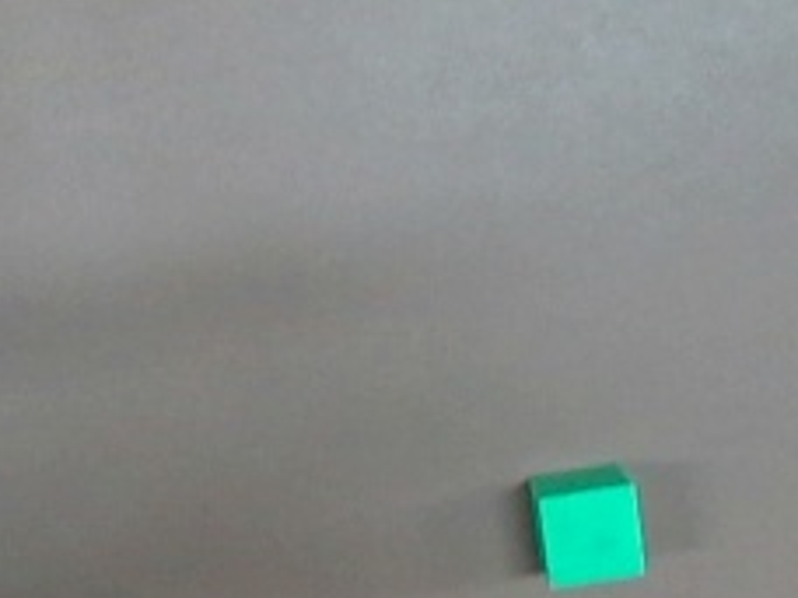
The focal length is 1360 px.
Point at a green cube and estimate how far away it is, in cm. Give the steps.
Location: (582, 508)
Endpoints: (580, 469), (599, 583)
Size in the image = √((599 - 580)² + (583 - 469)²) = 116 px
Real size ≈ 4.3 cm
Depth = focal length × real size / size in the image = 1360 × 4.3 / 116 = 50.4 cm
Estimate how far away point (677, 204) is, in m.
0.496
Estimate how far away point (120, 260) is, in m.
0.501
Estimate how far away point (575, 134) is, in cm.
48.9
